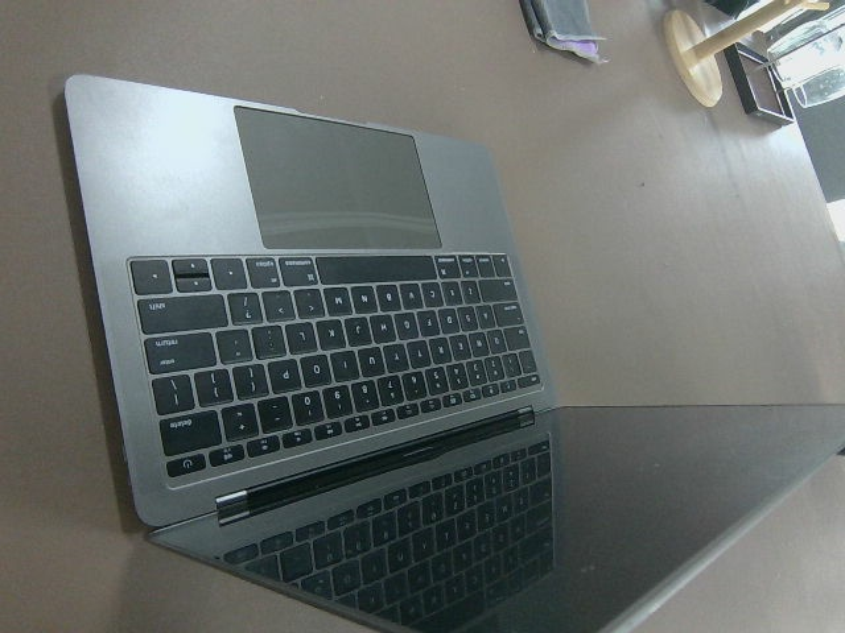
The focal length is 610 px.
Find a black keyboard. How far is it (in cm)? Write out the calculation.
Position in the image: (277, 355)
Endpoints: (321, 258), (354, 433)
Size in the image = sqrt((354 - 321)^2 + (433 - 258)^2) = 178 px
Real size ≈ 10.1 cm
Depth = focal length * real size / size in the image = 610 * 10.1 / 178 = 34.6 cm
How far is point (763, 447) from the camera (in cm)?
27.6
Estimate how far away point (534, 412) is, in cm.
44.5
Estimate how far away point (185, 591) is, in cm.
27.0
